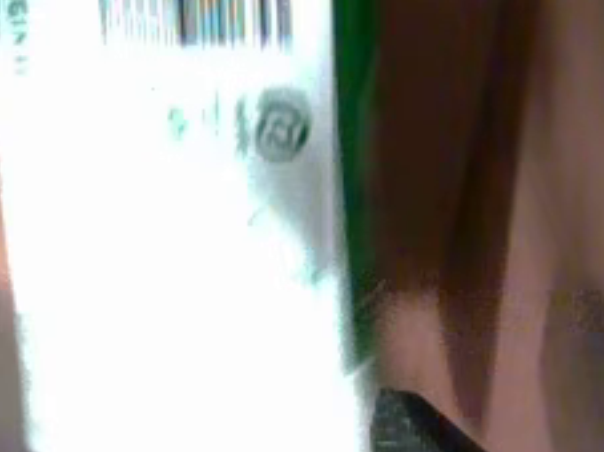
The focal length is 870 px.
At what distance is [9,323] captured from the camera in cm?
17.7

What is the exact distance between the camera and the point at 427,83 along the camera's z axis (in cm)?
15.1

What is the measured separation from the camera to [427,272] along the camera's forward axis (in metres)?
0.170

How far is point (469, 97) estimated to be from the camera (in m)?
0.153

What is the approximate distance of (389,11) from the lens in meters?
0.145

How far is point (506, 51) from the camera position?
0.147 meters

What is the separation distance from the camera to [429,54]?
0.149m

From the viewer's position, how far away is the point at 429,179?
0.525ft
